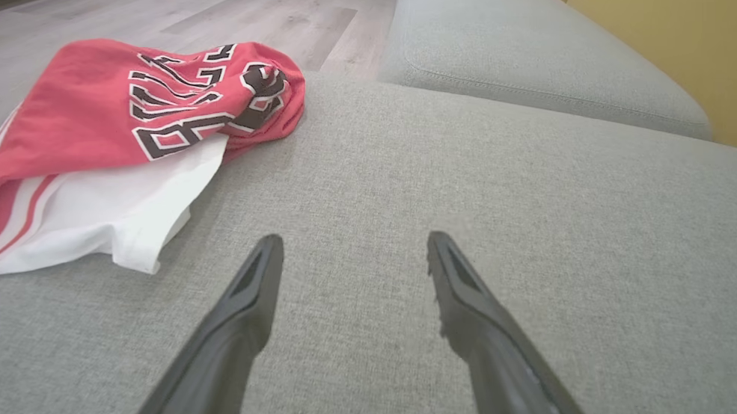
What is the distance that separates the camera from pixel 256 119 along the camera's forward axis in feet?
0.857

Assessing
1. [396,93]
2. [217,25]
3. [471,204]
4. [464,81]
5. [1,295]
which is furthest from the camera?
[217,25]

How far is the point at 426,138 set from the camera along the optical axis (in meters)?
0.313

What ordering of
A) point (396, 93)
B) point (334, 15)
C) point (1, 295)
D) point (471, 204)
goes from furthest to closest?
point (334, 15), point (396, 93), point (471, 204), point (1, 295)

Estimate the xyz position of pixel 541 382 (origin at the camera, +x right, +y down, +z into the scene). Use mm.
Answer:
(29, 30, 62)

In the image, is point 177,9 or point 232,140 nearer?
point 232,140

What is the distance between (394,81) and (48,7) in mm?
1963

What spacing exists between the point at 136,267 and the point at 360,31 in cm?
194.5

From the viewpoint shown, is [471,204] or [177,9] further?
[177,9]

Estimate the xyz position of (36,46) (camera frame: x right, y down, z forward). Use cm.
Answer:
(-121.8, -59.2, 125.2)

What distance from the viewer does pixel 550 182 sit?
280 millimetres

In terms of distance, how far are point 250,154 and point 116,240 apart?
12.0 cm

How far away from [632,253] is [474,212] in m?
0.100

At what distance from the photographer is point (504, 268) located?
211 mm

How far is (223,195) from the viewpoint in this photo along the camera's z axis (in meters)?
0.232

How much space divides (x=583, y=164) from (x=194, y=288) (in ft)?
1.000

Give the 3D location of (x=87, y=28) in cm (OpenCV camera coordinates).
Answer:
(-116.8, -74.5, 144.2)

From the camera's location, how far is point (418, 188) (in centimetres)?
25.7

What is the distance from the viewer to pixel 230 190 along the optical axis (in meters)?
0.237

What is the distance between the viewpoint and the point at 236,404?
0.227 feet

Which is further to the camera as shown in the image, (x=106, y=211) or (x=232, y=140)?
(x=232, y=140)

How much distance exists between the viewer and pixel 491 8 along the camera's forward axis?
83.9 centimetres

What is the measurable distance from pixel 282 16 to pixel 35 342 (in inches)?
82.09
